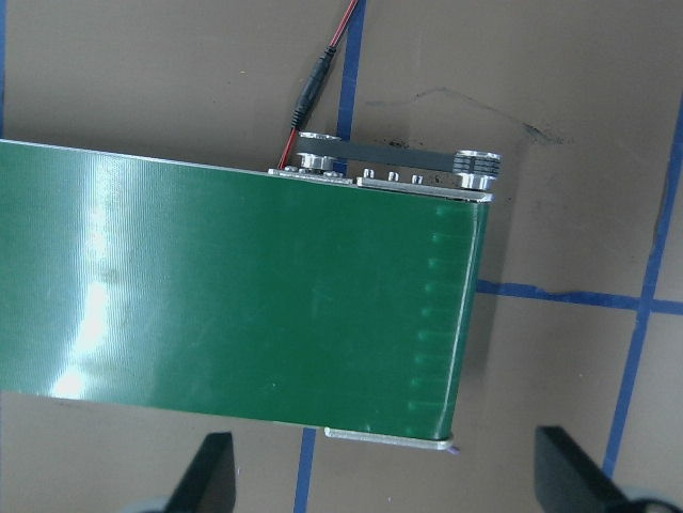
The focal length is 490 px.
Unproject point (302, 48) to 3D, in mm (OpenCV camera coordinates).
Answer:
(-30, -141, 337)

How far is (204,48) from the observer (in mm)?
336

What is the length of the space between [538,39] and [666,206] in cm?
15.3

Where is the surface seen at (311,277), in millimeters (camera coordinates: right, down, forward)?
(-21, 13, 291)

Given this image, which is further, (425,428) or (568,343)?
(568,343)

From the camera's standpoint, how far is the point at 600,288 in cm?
36.7

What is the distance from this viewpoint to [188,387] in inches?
11.80

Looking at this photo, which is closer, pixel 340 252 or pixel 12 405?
pixel 340 252

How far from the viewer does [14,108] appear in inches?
13.47

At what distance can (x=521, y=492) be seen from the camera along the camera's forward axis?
394 mm

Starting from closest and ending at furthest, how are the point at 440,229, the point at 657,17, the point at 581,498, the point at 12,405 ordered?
the point at 581,498 < the point at 440,229 < the point at 657,17 < the point at 12,405

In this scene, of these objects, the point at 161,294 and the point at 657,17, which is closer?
the point at 161,294

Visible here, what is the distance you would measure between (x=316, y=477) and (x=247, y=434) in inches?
2.56

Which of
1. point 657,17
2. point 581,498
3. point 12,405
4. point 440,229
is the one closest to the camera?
point 581,498

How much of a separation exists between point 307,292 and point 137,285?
0.101 metres

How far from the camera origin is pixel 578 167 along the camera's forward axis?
352mm

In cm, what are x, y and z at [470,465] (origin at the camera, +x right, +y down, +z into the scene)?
(9.8, 16.6, 39.0)

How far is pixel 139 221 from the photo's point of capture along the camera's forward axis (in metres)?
0.287

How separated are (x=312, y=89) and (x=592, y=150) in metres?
0.202

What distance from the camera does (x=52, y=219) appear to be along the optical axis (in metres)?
0.287

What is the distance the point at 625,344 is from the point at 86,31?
1.471ft

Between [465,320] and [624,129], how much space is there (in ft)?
0.610

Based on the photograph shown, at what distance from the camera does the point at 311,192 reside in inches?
11.15
